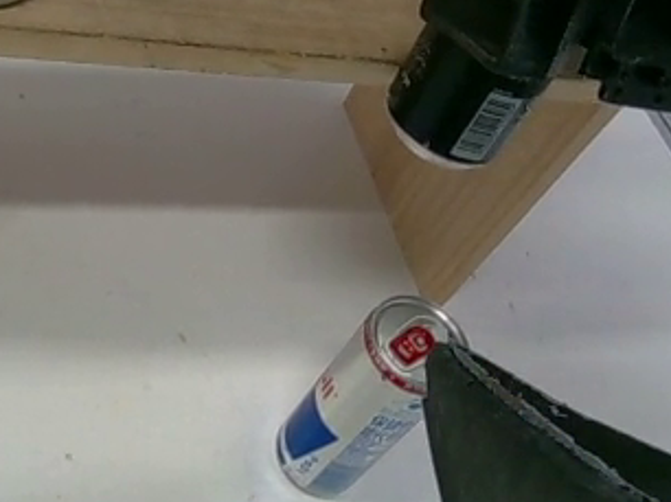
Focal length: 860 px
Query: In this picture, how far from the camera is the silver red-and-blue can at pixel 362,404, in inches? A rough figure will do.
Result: About 16 inches
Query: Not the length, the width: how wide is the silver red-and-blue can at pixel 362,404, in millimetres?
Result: About 49 millimetres
